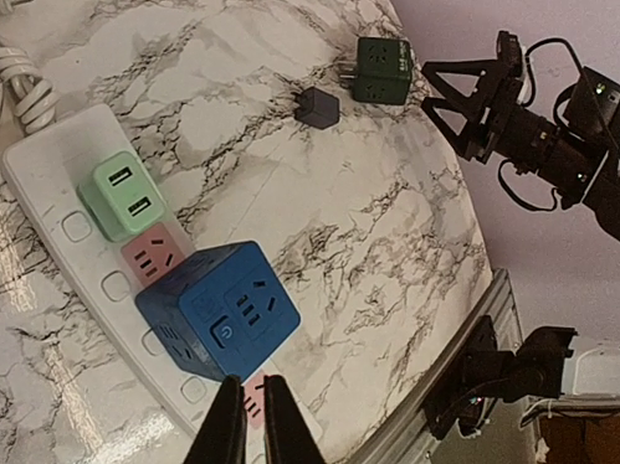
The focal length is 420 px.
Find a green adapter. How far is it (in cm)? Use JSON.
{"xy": [123, 200], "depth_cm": 20.2}
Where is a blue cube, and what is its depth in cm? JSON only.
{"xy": [220, 312], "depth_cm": 20.2}
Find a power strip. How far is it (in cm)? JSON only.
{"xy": [46, 165], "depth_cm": 22.4}
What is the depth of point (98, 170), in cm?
19.9
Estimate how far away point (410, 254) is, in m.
0.45
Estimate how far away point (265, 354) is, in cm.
21.0
